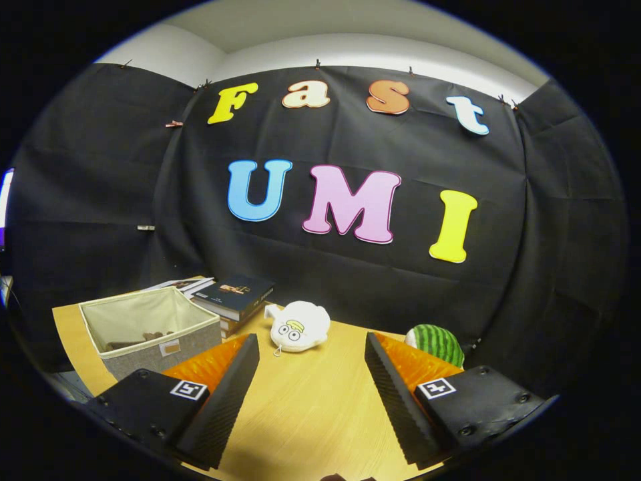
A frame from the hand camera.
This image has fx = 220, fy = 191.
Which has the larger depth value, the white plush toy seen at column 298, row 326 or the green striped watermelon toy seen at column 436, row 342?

The white plush toy.

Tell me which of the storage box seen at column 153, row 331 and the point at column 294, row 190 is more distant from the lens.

The point at column 294, row 190.

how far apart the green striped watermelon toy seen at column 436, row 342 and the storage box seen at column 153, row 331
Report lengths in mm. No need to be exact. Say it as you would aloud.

Six hundred eighty-three millimetres.

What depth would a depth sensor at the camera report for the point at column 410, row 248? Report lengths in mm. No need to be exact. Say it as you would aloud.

Seven hundred eighty-six millimetres.

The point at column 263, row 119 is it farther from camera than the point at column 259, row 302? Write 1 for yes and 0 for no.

1

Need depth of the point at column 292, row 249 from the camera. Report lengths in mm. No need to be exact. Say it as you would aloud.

Eight hundred ninety-seven millimetres.

